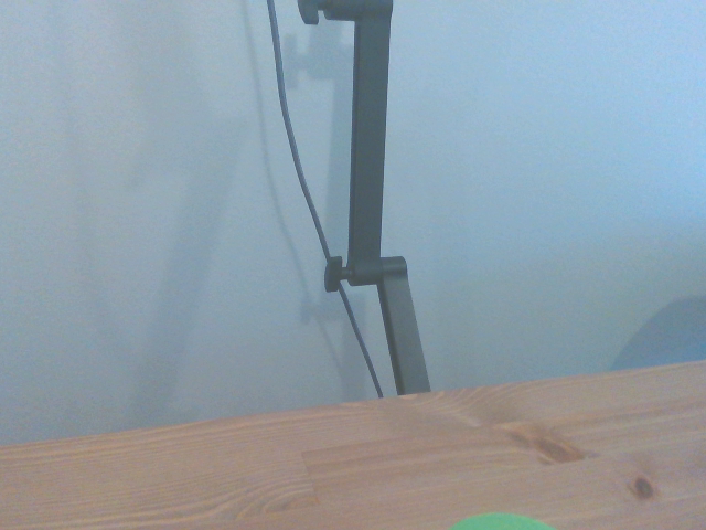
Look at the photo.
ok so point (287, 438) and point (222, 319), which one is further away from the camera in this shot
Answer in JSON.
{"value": "point (222, 319)"}
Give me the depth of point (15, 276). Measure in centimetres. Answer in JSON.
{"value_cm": 65.4}
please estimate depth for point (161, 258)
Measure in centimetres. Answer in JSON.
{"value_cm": 69.0}
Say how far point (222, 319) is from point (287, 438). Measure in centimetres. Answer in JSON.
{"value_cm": 31.8}
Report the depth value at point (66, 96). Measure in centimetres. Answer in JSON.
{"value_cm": 58.5}
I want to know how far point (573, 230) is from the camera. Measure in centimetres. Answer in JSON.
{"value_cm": 83.6}
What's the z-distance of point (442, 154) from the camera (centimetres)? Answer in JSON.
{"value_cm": 72.3}
